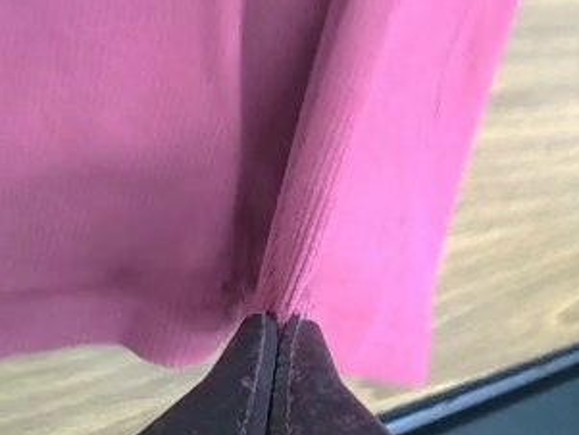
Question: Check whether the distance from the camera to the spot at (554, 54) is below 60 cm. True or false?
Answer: True

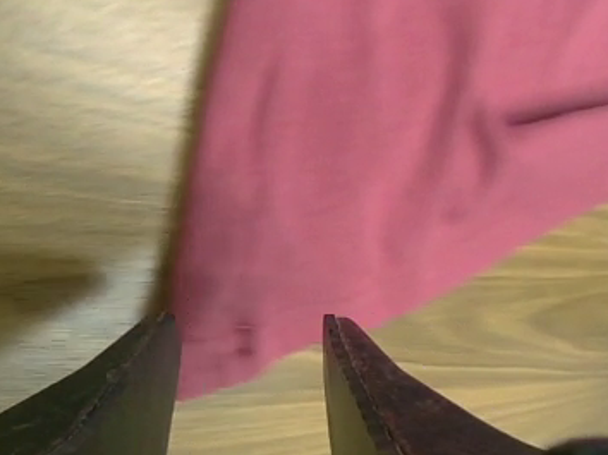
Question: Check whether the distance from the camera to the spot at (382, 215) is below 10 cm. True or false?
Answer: False

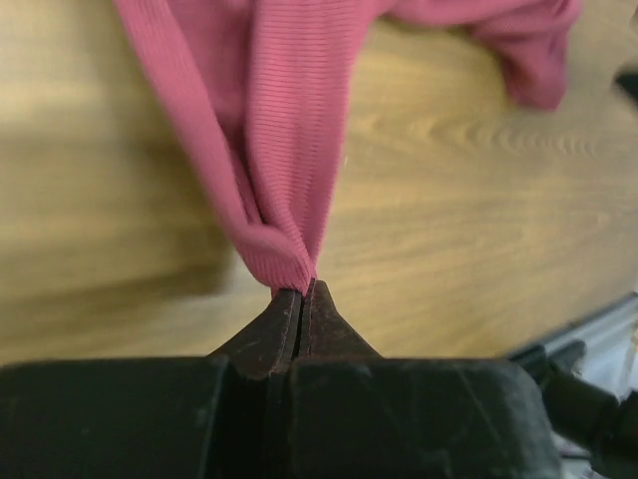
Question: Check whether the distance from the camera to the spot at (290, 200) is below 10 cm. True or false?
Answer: False

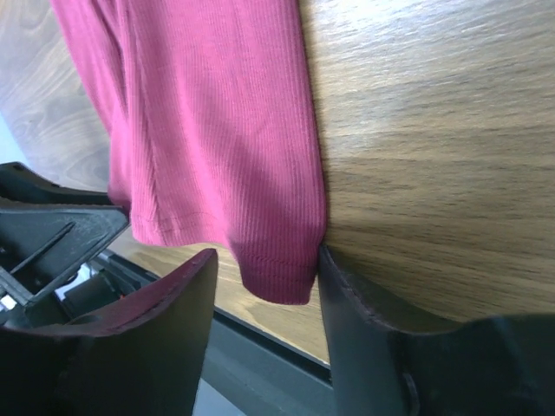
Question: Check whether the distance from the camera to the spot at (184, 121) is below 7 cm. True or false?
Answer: False

